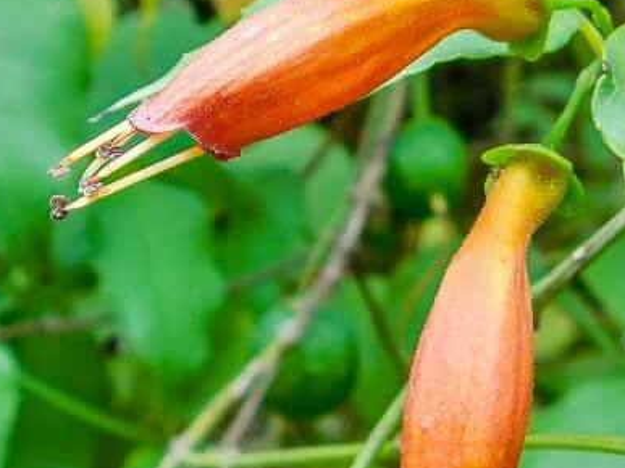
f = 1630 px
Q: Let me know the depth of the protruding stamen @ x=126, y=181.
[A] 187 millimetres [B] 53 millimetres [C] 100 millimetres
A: [C]
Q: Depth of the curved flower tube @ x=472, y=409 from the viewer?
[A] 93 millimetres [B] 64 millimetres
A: [A]
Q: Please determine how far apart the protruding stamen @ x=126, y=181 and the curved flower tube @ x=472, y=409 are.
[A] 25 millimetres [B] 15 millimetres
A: [A]
